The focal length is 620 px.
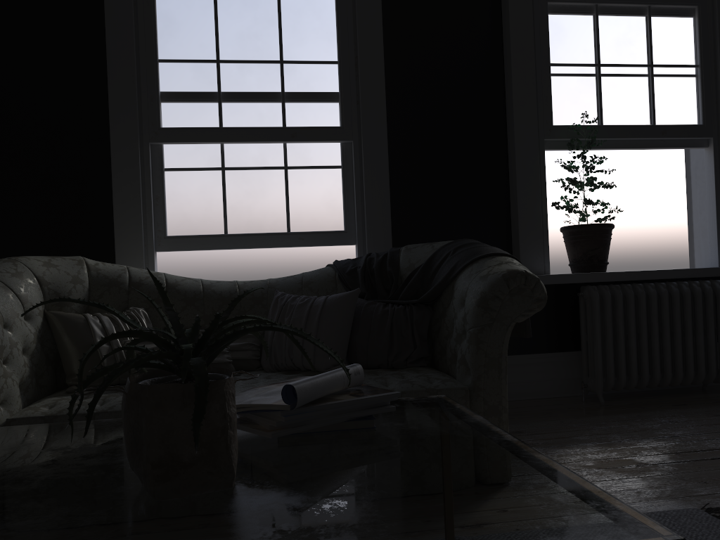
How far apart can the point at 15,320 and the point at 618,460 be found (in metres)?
2.92

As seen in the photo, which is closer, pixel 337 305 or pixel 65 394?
pixel 65 394

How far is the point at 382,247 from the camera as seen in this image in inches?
170

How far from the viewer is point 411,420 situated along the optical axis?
1.55m

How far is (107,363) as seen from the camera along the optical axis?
3070 millimetres

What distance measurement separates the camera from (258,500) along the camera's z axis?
3.33ft

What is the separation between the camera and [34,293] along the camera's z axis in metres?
3.10

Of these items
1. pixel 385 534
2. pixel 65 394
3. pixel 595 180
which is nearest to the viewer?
pixel 385 534

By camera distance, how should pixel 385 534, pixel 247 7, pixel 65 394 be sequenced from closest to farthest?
pixel 385 534 < pixel 65 394 < pixel 247 7

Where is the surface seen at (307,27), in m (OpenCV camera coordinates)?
(-0.36, -1.77, 4.31)

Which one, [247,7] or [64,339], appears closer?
[64,339]

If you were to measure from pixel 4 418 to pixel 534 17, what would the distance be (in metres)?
4.20

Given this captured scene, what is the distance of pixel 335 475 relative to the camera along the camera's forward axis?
113cm

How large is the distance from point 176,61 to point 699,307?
4.01 metres

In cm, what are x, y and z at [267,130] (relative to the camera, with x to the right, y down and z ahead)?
(-63, -104, 424)

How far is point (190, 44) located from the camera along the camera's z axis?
420 centimetres

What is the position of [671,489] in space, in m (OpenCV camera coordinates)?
(1.30, 0.86, 2.59)

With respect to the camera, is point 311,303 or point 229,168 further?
point 229,168

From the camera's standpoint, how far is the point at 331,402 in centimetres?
141

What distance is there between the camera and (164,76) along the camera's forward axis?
4168mm

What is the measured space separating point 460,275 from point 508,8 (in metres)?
2.38

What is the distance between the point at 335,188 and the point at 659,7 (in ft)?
9.35

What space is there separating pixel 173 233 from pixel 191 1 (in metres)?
1.57
